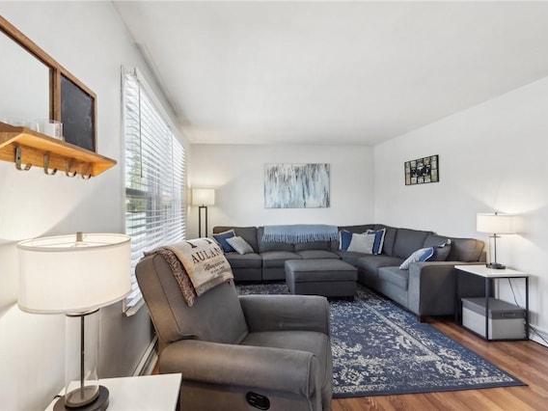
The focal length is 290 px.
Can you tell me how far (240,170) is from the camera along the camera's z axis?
5.32m

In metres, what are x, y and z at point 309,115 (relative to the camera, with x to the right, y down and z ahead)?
(0.44, -1.13, 3.68)

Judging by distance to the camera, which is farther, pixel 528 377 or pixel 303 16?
pixel 528 377

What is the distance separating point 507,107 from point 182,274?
11.5ft

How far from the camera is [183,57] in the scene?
2.19 m

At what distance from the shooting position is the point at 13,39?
33.0 inches

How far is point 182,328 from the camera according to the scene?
140 cm

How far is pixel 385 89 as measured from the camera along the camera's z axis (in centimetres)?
289

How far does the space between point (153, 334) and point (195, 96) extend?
2302 millimetres

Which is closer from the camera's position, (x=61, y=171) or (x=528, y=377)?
(x=61, y=171)

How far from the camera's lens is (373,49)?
84.6 inches

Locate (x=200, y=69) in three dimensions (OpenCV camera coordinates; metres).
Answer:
(-0.62, -1.13, 2.39)

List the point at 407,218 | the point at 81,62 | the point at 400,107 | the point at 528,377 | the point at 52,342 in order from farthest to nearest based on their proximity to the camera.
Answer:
the point at 407,218
the point at 400,107
the point at 528,377
the point at 81,62
the point at 52,342

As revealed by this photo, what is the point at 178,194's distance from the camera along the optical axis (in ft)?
12.2

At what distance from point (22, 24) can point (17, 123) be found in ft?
1.20

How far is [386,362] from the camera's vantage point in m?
2.29

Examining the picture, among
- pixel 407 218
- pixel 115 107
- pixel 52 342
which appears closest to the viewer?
pixel 52 342

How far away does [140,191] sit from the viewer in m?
2.06

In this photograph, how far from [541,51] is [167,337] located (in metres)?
3.21

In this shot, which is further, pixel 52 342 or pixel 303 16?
pixel 303 16

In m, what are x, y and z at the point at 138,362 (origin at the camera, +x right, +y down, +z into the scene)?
(-0.95, 1.10, 2.00)

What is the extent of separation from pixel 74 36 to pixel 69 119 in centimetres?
41

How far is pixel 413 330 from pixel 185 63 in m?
3.16
